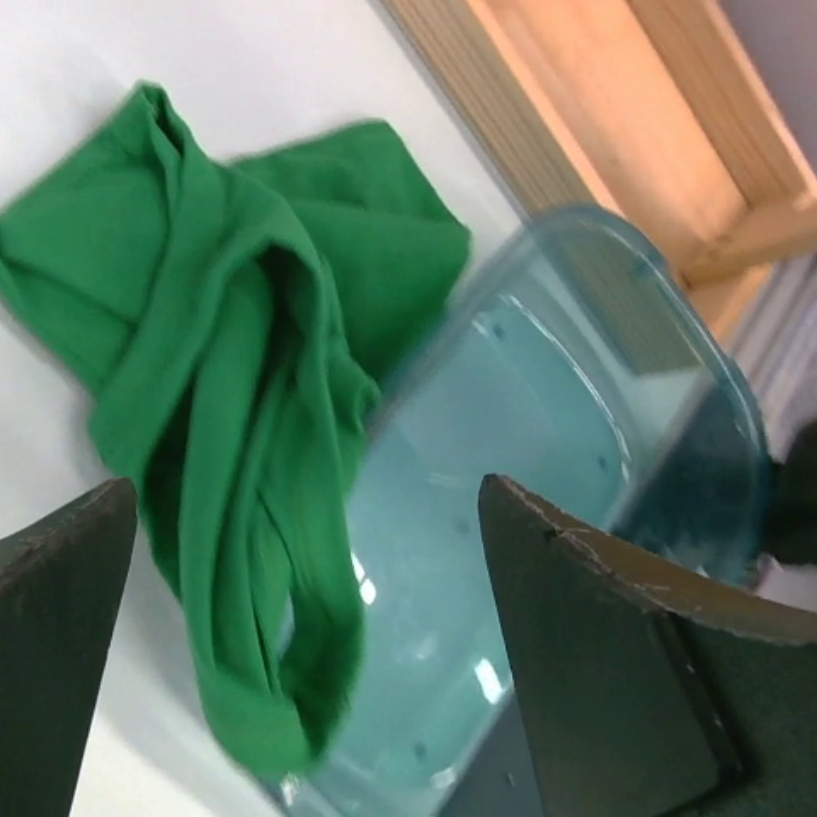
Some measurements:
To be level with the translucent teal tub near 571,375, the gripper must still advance 241 mm.
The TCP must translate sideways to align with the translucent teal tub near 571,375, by 187 mm right.
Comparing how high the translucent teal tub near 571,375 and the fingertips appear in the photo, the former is higher.
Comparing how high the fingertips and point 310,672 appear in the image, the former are higher.
